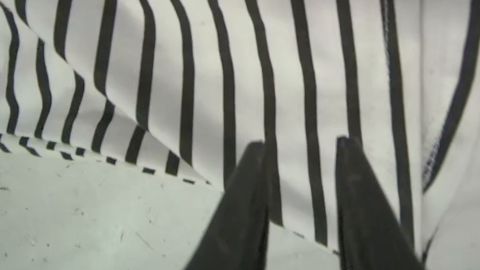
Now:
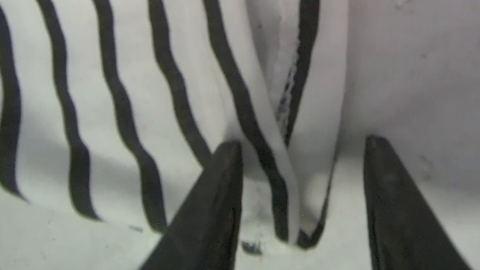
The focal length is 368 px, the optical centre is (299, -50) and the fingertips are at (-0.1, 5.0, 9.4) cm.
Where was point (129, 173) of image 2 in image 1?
[305, 199]
